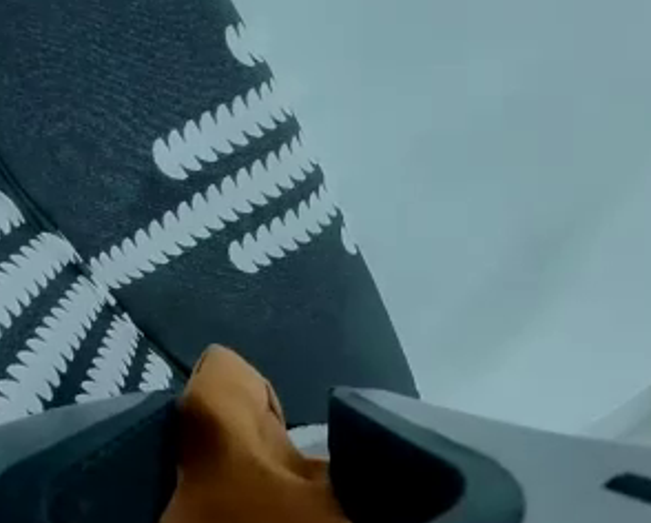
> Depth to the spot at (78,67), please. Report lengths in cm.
approx. 21.7 cm
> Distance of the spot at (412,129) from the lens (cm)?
approx. 42.0 cm
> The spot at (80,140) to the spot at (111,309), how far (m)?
approx. 0.195 m
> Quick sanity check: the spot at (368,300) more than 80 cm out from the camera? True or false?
false
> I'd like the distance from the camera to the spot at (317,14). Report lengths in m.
approx. 0.322 m
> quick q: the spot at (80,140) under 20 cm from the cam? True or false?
false
